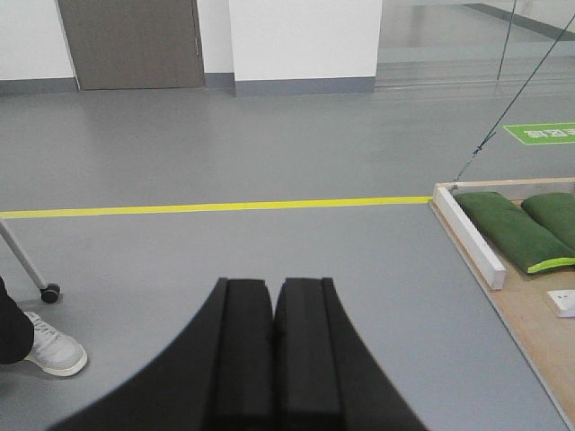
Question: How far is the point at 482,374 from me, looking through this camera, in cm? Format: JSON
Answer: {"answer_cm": 111.5}

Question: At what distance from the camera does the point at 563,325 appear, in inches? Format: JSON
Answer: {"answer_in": 48.0}

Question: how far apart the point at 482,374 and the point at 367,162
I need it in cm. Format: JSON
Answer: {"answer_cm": 120.1}

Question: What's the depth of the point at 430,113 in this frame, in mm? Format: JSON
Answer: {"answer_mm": 2644}

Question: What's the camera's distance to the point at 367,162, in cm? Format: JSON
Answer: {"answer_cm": 214.6}

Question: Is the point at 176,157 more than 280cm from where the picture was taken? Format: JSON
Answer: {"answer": false}

